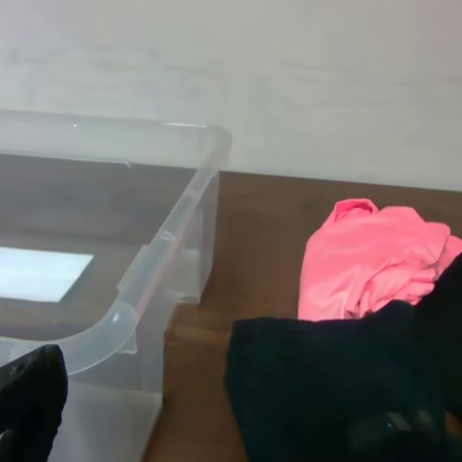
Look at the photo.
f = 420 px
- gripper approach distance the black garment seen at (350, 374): 12.0 centimetres
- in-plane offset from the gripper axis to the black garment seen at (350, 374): right by 4.8 centimetres and down by 11.2 centimetres
